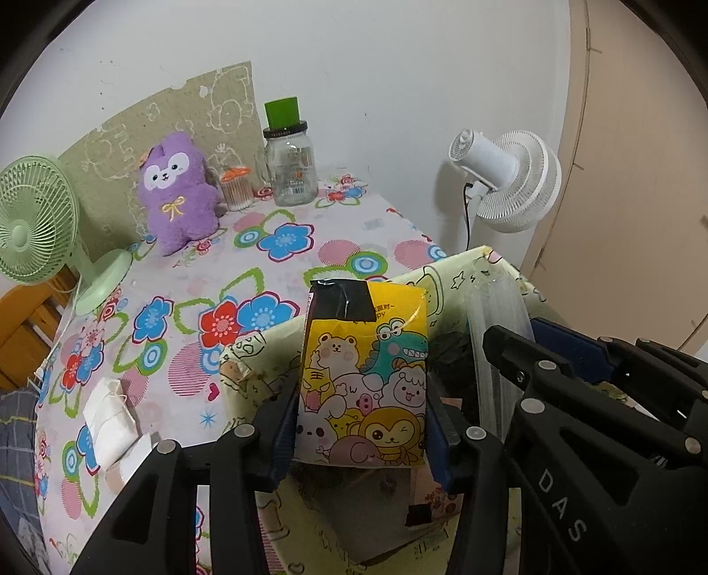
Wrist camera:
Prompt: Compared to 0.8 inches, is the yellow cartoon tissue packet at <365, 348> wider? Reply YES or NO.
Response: YES

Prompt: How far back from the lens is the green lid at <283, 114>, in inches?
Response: Looks like 12.7 inches.

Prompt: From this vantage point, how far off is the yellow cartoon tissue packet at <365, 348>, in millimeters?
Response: 100 millimeters.

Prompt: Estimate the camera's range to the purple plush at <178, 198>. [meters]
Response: Its depth is about 0.342 meters.

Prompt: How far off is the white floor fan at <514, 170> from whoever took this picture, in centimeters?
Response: Close to 50.0 centimeters.

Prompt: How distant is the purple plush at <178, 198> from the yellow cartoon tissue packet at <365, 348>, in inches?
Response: About 16.7 inches, straight-line.

